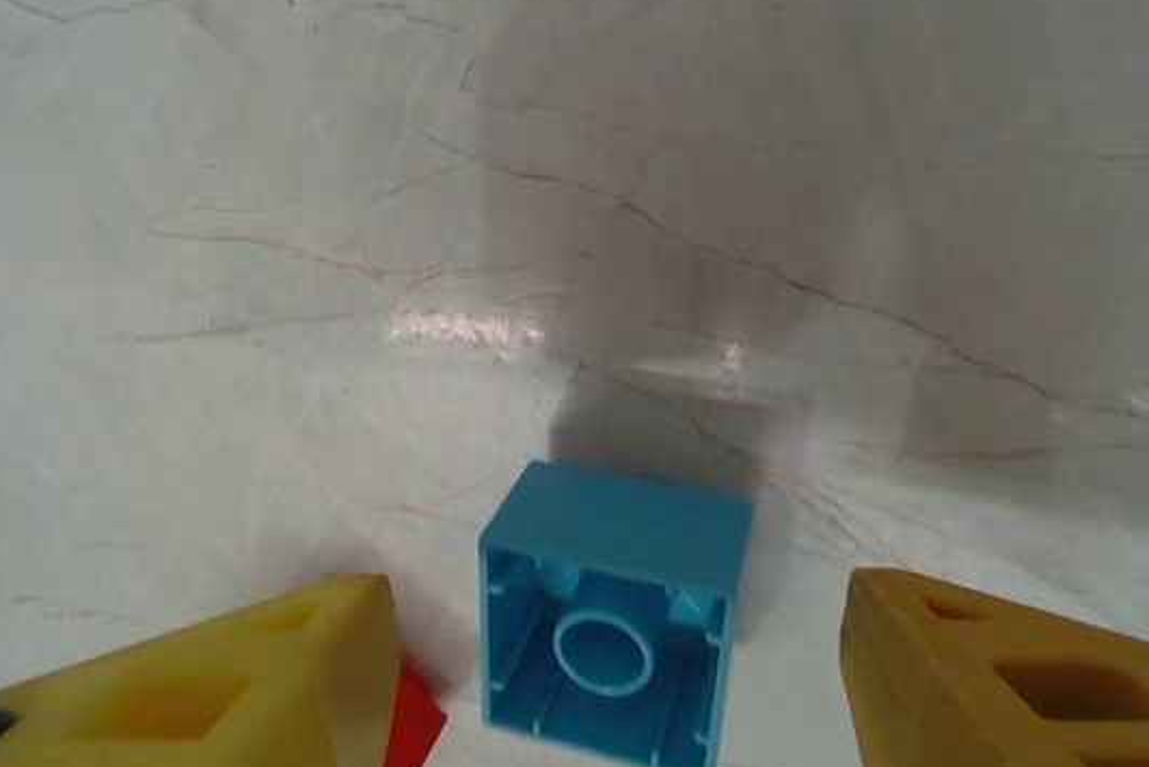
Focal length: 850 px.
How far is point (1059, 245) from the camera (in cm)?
9.4
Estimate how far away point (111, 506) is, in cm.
15.4
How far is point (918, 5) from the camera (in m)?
0.090
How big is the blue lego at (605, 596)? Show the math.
Physical size ~ 3.5 cm
Edges: (584, 748), (623, 476)
Size in pixels = sqrt((623 - 584)**2 + (748 - 476)**2) = 275 px
